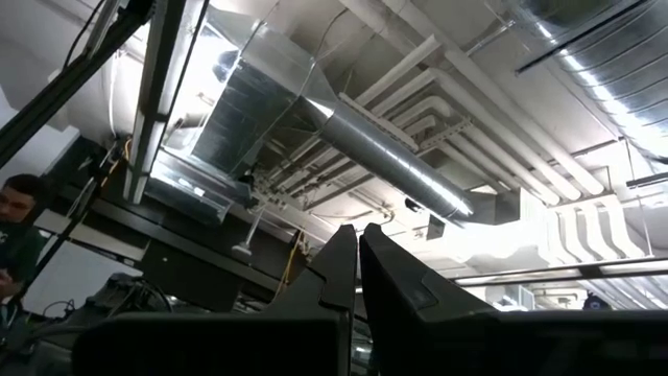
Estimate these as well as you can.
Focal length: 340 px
Depth to the spot at (439, 60), please.
2.01 m
How far off is the spot at (23, 80) from whoever took this picture?
2.79 m
Does the spot at (220, 236) fall at a range of less than 2.8 m from the camera? (yes/no)
no
From the camera's point of view, is the spot at (543, 245) more than 1.1 m away? (yes/no)
yes
Please verify whether the lens is less than 1 m from the spot at (551, 198). (yes/no)
no
How far away from the viewer does the spot at (232, 144) sit?
2.79 m
